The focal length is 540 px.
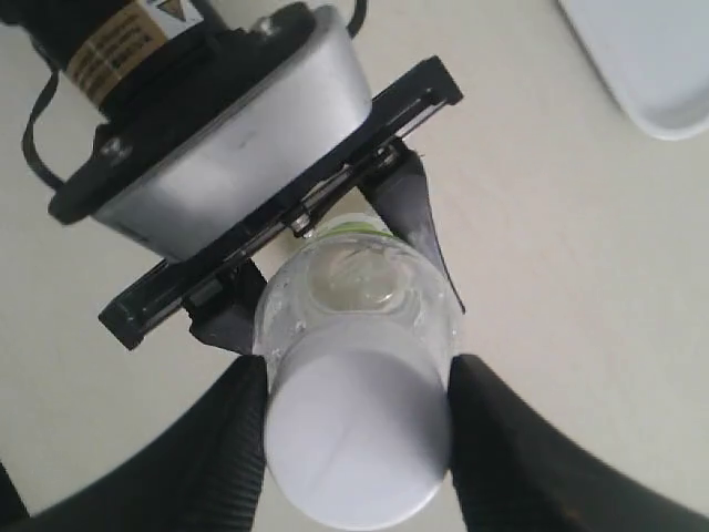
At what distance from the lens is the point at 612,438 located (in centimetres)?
34.0

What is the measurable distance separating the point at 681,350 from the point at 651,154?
0.123 metres

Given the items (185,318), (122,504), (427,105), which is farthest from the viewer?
(185,318)

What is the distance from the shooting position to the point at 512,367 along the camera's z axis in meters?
0.341

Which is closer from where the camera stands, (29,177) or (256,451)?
(256,451)

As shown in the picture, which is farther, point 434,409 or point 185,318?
point 185,318

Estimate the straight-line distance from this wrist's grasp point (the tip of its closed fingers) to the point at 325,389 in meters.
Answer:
0.018

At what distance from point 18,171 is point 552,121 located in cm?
33.3

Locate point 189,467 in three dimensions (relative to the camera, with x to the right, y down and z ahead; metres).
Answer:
(-0.022, 0.030, 0.075)

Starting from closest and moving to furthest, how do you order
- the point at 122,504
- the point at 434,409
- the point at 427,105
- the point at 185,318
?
the point at 122,504
the point at 434,409
the point at 427,105
the point at 185,318

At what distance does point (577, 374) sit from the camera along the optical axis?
34.1cm

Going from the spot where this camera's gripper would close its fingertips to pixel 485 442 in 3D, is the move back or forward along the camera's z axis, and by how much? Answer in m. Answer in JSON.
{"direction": "back", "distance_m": 0.028}

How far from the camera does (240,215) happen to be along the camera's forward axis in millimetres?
134

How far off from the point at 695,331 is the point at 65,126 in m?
0.408

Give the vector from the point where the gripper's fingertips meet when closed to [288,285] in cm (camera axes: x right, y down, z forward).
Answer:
(-2.1, -2.1, 4.5)

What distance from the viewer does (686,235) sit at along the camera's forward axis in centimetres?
34.4

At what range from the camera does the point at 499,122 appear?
0.345 meters

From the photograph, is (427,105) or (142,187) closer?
(142,187)

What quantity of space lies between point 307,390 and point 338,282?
0.176ft

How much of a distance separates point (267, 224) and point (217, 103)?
0.074 metres

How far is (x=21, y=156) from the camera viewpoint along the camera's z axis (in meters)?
0.340

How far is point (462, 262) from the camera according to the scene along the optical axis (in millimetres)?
343

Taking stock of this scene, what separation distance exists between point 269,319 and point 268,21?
0.273ft

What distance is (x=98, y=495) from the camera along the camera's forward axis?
69 mm

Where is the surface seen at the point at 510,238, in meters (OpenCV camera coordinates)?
(0.099, -0.004, 0.343)

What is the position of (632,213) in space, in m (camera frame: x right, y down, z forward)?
(0.175, -0.020, 0.344)

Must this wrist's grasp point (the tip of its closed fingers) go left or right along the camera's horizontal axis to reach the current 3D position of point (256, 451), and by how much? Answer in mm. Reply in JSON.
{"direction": "left", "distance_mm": 20}
